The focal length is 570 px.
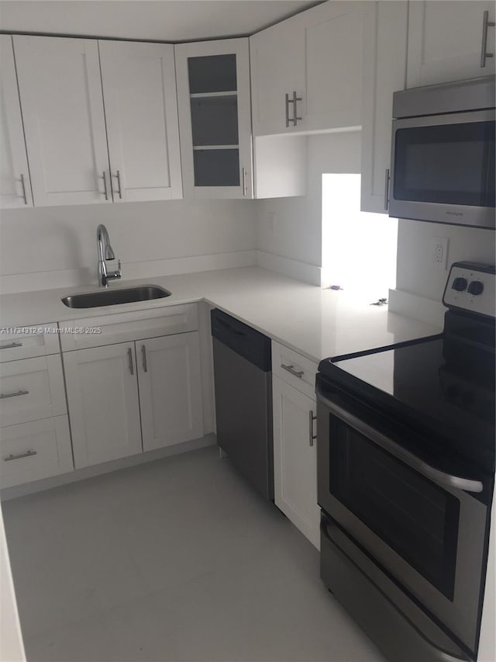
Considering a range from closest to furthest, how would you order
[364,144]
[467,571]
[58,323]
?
[467,571] < [364,144] < [58,323]

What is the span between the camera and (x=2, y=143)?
262 centimetres

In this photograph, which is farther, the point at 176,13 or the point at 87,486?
the point at 87,486

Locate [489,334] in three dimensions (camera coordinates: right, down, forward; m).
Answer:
(0.81, 0.01, 1.91)

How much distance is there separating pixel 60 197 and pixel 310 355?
1.57m

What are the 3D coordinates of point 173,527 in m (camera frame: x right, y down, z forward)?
(-0.33, 0.87, 2.52)

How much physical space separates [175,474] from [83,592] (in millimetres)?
851

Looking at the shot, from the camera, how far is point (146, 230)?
3291 mm

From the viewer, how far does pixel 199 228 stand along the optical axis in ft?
11.2

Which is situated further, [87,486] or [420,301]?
[87,486]

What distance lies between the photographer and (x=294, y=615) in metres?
2.02

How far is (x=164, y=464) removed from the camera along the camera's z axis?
3.04 meters

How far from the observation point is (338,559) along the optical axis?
6.34 feet

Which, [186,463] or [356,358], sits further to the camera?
[186,463]

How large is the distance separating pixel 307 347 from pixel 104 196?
1456 millimetres

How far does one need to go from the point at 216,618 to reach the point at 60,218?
2130mm

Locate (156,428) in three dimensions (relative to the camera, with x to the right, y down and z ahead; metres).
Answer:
(-0.47, 0.50, 2.93)

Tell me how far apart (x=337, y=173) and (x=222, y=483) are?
5.31 ft

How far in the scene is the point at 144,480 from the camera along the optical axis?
2904 mm

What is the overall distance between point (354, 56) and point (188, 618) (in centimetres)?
211

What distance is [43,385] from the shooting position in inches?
103

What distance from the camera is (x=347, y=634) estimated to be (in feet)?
6.34

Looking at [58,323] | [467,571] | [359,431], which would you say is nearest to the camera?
[467,571]
